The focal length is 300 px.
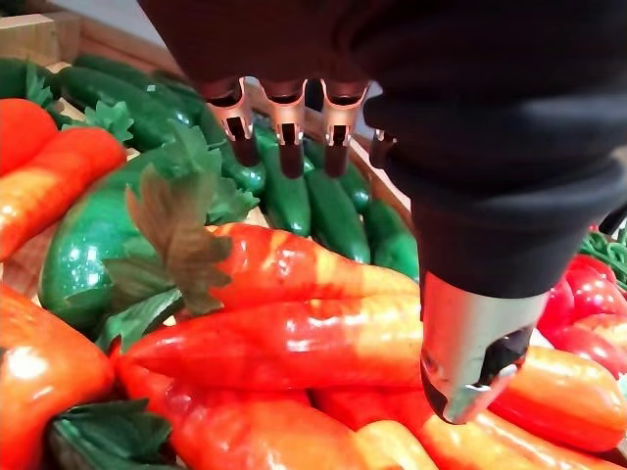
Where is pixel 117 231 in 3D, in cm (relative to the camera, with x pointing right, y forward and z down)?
(-10.5, 15.1, -0.6)

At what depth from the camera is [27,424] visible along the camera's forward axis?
9.0cm

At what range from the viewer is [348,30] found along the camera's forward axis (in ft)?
0.185

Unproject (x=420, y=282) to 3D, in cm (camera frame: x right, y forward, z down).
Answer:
(2.4, 7.3, 0.9)

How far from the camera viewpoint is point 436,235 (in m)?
0.060

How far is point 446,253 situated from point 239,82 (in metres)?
0.101

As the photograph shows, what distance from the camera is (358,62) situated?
62mm

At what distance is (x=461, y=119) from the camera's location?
4.9 centimetres

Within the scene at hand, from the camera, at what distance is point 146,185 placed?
0.121 meters

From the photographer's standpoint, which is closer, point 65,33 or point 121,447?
point 121,447

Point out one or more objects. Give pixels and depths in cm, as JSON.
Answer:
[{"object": "carrot", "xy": [295, 343], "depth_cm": 11.6}]

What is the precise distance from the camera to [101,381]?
109mm

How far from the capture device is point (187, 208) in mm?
121

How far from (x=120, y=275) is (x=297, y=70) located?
11.7 cm

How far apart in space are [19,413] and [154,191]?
8.4 centimetres

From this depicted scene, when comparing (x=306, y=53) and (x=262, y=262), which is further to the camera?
(x=262, y=262)

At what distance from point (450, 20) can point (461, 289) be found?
0.048 metres

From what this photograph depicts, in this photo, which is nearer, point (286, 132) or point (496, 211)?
point (496, 211)
